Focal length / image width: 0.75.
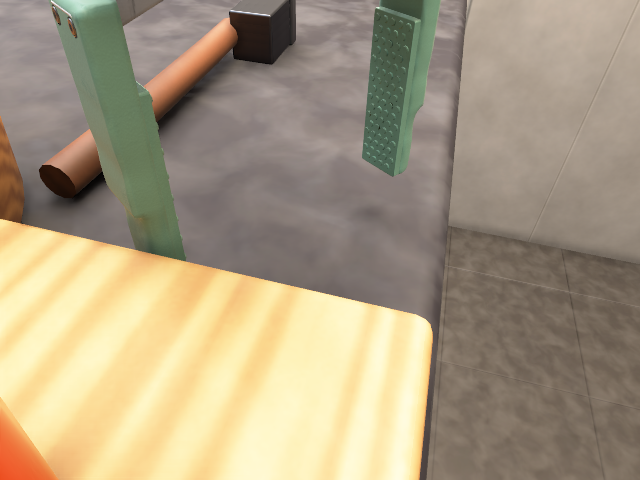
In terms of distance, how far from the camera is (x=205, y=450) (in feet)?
0.352

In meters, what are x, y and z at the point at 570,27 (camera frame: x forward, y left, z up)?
(1.159, -0.598, 0.507)

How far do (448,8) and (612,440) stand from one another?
40.10 inches

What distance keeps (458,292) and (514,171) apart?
15.60 inches

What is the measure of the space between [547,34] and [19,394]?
1.346 m

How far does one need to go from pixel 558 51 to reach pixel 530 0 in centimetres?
14.6

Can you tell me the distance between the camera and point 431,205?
25.7cm

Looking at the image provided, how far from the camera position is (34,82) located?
337 millimetres

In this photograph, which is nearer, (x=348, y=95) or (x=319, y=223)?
(x=319, y=223)

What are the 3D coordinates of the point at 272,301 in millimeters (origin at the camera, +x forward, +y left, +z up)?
(141, 14, -18)

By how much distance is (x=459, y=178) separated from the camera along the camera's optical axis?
1488 mm

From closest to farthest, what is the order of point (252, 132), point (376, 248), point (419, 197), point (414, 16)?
point (414, 16), point (376, 248), point (419, 197), point (252, 132)

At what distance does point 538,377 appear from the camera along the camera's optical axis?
118.6 centimetres

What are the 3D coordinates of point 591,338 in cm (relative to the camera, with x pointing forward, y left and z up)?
(128.7, -72.0, -26.1)

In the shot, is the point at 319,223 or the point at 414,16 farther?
the point at 319,223

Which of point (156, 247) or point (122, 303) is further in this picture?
point (156, 247)

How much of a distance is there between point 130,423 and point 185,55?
27.3 cm

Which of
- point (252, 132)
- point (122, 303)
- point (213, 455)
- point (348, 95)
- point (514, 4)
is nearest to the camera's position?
point (213, 455)

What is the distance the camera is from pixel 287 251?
0.223 meters

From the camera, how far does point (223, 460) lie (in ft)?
0.348

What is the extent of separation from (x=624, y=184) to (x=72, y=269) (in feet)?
5.084

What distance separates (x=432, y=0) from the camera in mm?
181

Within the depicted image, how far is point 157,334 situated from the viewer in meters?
0.130
